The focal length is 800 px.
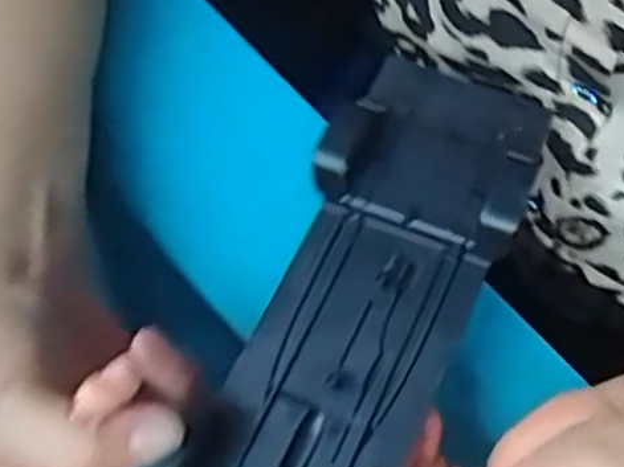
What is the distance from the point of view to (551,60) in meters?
0.298

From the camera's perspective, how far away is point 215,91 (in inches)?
15.90

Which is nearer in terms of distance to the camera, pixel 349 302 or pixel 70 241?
pixel 349 302

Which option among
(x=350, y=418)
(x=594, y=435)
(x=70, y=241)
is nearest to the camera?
(x=594, y=435)

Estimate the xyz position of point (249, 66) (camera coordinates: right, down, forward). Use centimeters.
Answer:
(-2.8, -8.2, 41.3)

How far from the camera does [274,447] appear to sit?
0.920 feet

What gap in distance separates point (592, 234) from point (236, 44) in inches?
7.73

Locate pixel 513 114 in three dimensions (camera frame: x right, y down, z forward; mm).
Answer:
(78, -47, 304)

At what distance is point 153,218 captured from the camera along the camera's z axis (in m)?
0.375

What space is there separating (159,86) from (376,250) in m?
0.145

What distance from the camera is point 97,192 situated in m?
0.360

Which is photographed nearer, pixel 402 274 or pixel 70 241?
pixel 402 274

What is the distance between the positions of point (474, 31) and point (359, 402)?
0.144m

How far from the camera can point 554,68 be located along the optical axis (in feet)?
0.982

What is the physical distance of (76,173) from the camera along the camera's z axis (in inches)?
13.95

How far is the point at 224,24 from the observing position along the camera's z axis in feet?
1.344

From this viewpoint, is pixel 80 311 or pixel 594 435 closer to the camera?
pixel 594 435

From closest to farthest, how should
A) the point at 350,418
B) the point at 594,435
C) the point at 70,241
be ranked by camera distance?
the point at 594,435
the point at 350,418
the point at 70,241

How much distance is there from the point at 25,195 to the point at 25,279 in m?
0.041

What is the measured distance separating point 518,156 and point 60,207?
0.582 feet

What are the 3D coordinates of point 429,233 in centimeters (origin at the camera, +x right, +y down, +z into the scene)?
(4.4, 0.0, 29.5)

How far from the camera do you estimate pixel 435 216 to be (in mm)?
297

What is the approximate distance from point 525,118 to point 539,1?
0.151 ft
